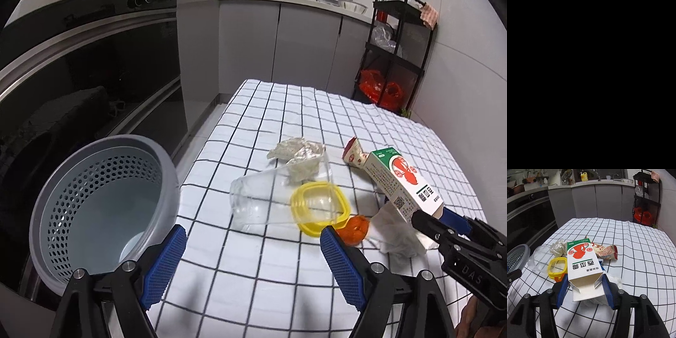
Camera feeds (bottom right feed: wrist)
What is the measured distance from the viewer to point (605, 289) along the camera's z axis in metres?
0.096

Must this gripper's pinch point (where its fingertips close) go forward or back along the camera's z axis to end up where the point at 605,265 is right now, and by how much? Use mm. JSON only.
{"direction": "forward", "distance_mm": 87}

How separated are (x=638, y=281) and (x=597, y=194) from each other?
1.125m

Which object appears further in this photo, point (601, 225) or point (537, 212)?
point (537, 212)

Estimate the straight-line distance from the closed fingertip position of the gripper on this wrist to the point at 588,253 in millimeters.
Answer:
44

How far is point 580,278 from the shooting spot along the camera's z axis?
0.102 meters

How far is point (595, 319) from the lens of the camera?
11.6 cm

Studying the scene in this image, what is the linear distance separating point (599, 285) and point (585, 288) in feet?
0.073

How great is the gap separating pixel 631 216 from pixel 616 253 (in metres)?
1.032

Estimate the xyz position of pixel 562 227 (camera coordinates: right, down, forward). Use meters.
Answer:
(-0.170, -0.155, 0.434)

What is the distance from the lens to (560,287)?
0.079m

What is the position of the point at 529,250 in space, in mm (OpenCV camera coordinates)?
(-289, -21, 294)

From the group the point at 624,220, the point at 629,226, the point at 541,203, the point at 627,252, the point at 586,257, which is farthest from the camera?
the point at 624,220

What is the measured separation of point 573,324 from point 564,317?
0.075ft

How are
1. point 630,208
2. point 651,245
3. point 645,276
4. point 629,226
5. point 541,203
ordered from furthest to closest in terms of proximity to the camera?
point 630,208 > point 541,203 > point 629,226 > point 651,245 > point 645,276

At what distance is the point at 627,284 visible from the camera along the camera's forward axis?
16.7cm

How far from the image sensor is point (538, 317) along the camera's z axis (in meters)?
0.108

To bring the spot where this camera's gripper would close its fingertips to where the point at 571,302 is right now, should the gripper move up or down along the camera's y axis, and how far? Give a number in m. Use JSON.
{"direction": "down", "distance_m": 0.064}

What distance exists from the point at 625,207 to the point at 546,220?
38.62 inches

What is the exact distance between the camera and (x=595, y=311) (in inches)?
5.11

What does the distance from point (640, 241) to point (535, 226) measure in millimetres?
742

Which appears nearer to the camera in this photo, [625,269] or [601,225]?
[625,269]

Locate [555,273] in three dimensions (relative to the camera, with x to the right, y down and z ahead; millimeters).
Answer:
(-93, 52, 186)

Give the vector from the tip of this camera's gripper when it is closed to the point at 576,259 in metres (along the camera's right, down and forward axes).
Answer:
(-0.016, -0.034, 0.002)

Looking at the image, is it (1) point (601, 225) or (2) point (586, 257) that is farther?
(1) point (601, 225)

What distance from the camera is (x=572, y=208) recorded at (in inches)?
40.96

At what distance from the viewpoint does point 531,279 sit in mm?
189
